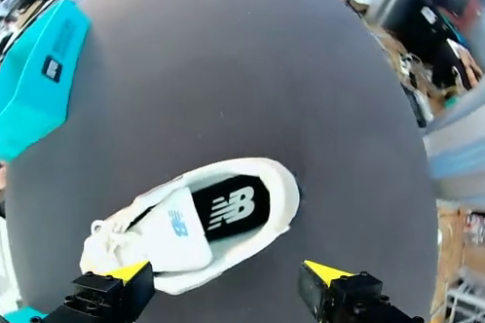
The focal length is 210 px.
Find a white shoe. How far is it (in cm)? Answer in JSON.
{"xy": [216, 215], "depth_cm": 21.3}
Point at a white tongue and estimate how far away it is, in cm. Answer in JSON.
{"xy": [173, 242], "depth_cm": 15.9}
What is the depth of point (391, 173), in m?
0.235
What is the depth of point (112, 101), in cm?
29.4
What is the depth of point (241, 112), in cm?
26.7
